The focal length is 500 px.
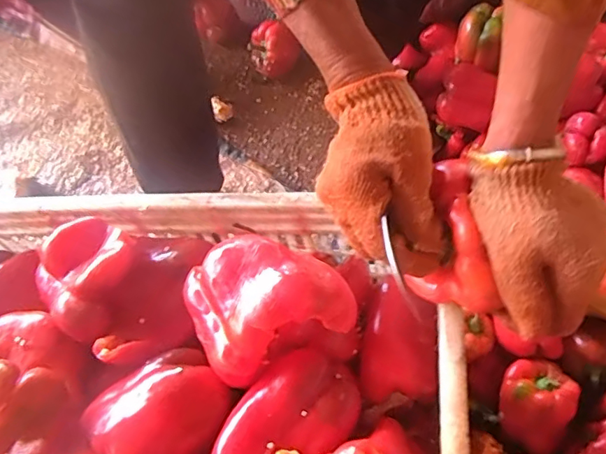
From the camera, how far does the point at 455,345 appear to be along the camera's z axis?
1.089 feet

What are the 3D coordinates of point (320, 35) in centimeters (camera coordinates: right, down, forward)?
(1.3, -12.7, 33.6)

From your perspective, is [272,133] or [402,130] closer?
[402,130]

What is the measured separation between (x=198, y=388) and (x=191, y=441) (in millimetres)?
39

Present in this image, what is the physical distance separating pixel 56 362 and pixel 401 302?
0.961 feet

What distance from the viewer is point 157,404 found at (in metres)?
0.40

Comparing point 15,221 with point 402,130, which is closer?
point 402,130

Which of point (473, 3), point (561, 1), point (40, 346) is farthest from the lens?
point (473, 3)

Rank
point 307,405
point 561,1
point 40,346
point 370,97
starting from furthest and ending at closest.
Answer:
point 40,346
point 307,405
point 370,97
point 561,1

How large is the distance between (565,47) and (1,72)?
1.04 metres

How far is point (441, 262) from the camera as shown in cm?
33.1

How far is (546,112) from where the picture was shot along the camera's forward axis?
0.29 meters

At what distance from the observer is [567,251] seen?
0.28 meters

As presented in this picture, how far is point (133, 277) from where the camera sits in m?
0.47

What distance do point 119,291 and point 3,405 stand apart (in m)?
0.12

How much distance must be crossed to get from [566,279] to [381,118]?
15.4 cm

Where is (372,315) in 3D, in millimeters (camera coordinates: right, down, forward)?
(63, 78, 437)

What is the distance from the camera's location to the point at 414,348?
42.3 centimetres

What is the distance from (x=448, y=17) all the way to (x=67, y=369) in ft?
2.69

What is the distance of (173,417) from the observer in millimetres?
397

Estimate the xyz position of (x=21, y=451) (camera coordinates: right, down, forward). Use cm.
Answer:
(-20.1, 16.3, 38.1)

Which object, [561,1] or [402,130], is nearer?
[561,1]

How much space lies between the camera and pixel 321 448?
1.221ft
